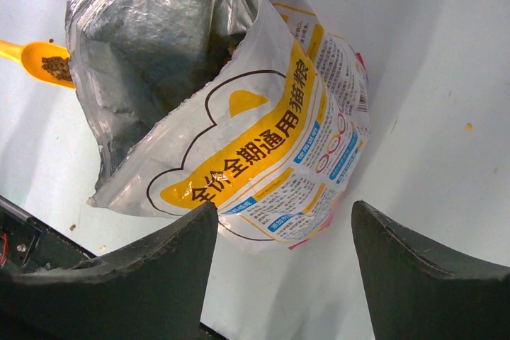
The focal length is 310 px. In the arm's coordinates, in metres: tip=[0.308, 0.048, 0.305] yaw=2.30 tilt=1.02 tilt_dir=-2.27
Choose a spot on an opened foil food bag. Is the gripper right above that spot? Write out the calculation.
Opened foil food bag: pixel (222, 120)
Going straight down, the gripper lands at: (321, 207)
Offset right in the picture ≈ -0.041 m
Offset up in the picture ≈ 0.052 m
Picture right, in the arm's axes = (cos(yaw), sin(yaw)) = (cos(2.30), sin(2.30)) = (-0.666, 0.746)
Picture up, in the arm's axes = (-sin(yaw), cos(yaw)) = (-0.746, -0.666)
Move = offset right × picture right + offset up × picture up = -0.041 × (-0.666, 0.746) + 0.052 × (-0.746, -0.666) = (-0.011, -0.065) m
Goal = tip + move = (0.308, 0.048) + (-0.011, -0.065) = (0.297, -0.017) m
Distance to move = √((-0.011)² + (-0.065)²) = 0.066 m
Lined up (within 0.02 m)? 0.066 ≥ 0.02, so no
